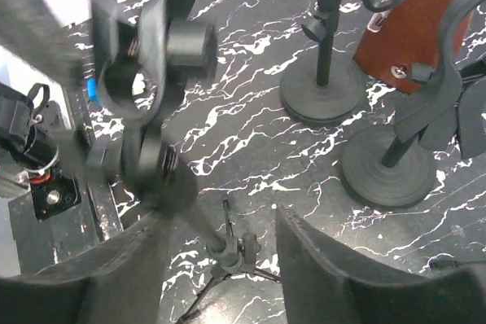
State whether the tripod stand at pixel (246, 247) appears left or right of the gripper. right
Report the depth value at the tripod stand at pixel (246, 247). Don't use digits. thirty-seven centimetres
